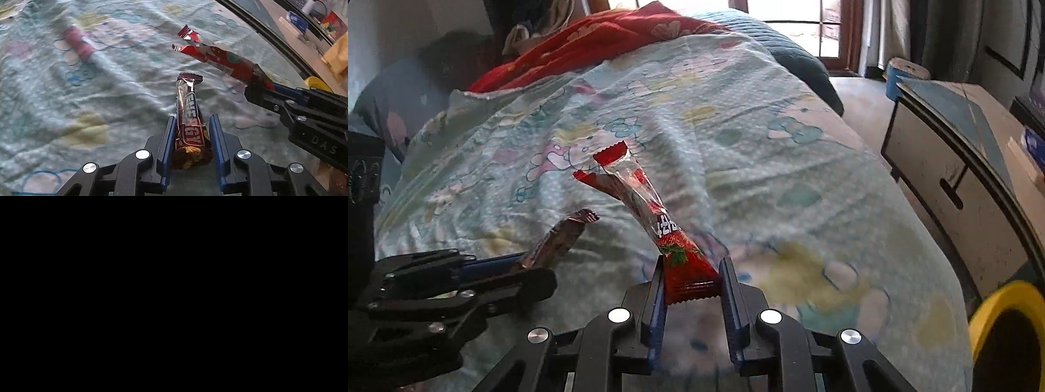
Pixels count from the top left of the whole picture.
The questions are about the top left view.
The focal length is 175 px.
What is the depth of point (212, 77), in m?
0.178
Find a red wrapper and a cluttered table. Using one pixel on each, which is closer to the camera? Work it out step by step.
Red wrapper: pixel (220, 58), depth ≈ 15.2 cm
Cluttered table: pixel (318, 28), depth ≈ 149.4 cm
Compare the depths: 15.2 < 149.4
Closer to the camera: red wrapper
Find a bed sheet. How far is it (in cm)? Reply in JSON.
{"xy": [50, 71], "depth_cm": 11.4}
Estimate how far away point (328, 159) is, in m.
0.076
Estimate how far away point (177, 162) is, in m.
0.099
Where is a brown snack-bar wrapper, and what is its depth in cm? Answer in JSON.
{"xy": [188, 110], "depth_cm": 12.0}
